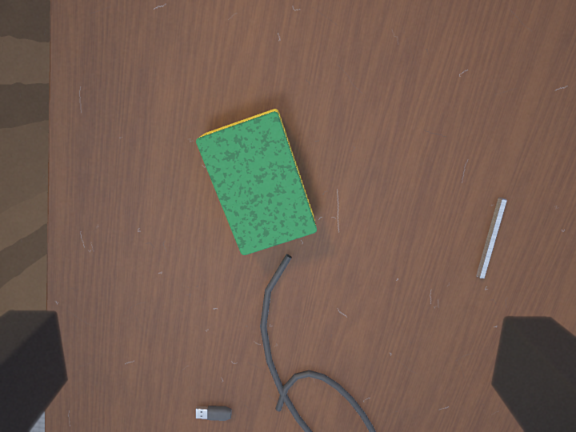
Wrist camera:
From the lens, the USB stick seen at (214, 413) is about 17 inches away.
Looking through the camera, the sponge seen at (258, 182) is about 13 inches away.
From the viewpoint of this photo, the surface at (178, 2) is 13 inches away.
Between the surface at (30, 10) and the surface at (337, 103), the greater distance from the camera belongs to the surface at (30, 10).
